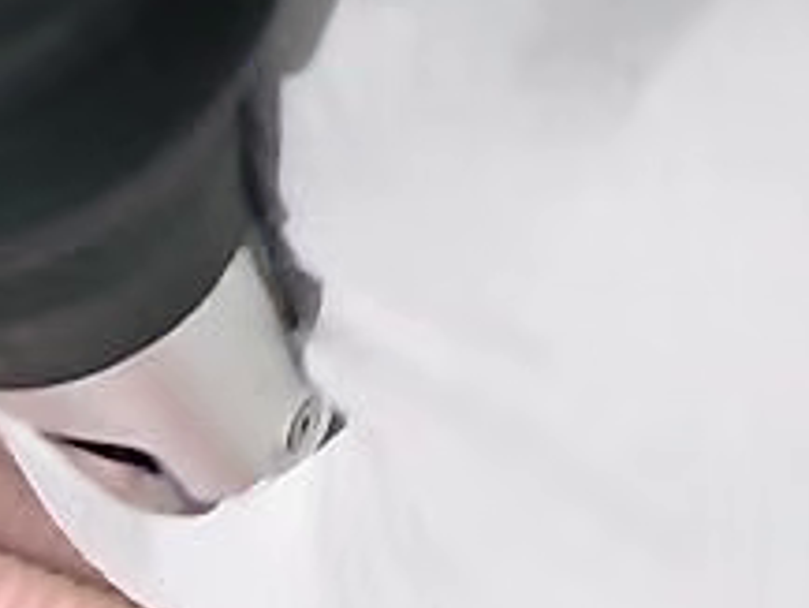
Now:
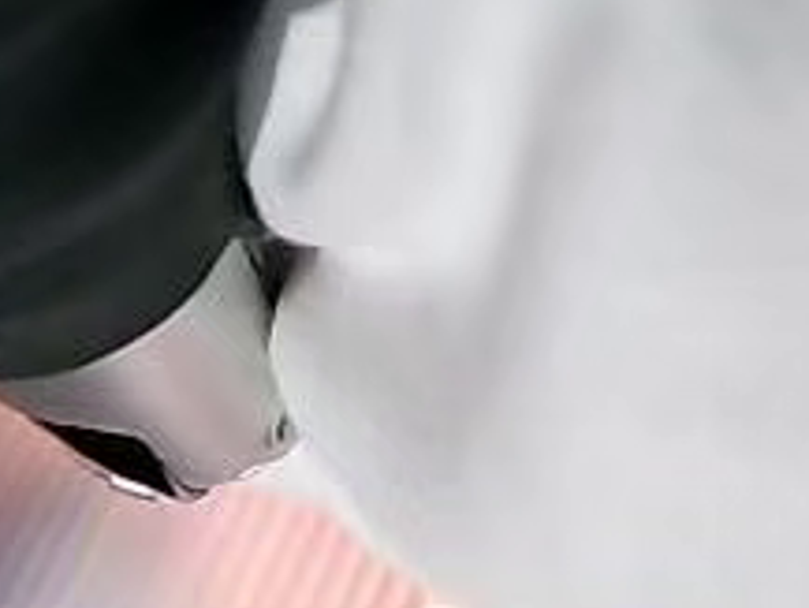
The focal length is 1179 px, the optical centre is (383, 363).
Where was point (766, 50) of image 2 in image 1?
out of view
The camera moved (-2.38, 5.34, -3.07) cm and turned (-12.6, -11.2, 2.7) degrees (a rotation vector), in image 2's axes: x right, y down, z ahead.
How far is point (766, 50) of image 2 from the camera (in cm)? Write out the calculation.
Same point in image 1: out of view, so can't triangulate
Estimated depth ≈ 7.8 cm
